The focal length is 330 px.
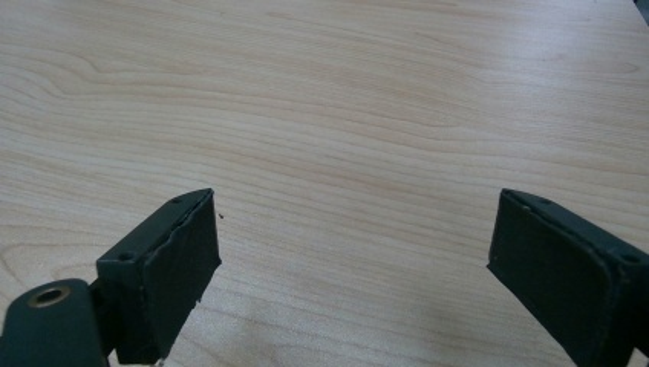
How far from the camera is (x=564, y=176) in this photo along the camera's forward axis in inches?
6.02

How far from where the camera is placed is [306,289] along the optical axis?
12.1cm

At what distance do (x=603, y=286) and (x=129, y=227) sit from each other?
0.153m

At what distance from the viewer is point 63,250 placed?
0.432ft

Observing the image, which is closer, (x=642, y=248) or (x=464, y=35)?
(x=642, y=248)

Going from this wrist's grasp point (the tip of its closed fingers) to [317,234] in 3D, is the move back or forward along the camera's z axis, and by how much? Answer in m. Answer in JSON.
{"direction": "forward", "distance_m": 0.023}

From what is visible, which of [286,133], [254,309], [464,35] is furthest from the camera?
[464,35]

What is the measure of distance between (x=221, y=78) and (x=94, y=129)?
0.075 metres

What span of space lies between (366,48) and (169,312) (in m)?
0.205

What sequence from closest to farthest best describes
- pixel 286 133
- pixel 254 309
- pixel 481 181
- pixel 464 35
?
pixel 254 309 < pixel 481 181 < pixel 286 133 < pixel 464 35

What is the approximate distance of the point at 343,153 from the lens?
0.537ft

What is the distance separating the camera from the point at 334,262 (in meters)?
0.128

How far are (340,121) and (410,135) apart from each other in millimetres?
37

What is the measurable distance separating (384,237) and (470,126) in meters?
0.085

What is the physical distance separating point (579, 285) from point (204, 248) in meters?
0.085

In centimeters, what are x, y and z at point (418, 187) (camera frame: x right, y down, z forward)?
(4.3, 0.2, 15.0)

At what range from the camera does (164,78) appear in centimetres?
20.6

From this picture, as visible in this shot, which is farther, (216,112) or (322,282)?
(216,112)

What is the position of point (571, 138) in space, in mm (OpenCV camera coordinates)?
(126, -23, 168)

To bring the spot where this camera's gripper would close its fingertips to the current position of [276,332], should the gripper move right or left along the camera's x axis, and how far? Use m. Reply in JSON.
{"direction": "left", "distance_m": 0.025}

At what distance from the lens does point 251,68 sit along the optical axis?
0.212 metres

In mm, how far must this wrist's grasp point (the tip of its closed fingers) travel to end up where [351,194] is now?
35

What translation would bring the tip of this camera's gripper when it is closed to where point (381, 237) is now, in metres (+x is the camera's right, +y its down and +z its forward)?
(0.015, 0.015, 0.022)

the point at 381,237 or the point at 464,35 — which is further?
the point at 464,35

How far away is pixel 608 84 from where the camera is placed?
197 mm

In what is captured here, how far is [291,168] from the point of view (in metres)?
0.158

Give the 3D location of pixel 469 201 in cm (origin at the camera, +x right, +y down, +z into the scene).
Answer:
(6.3, 0.8, 14.5)
